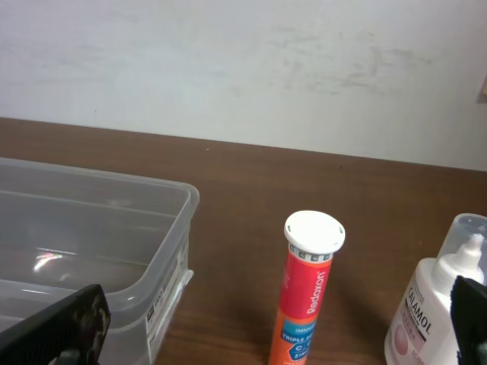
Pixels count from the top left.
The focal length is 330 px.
measured fingertip distance to the white bottle seen at [421, 344]	178mm
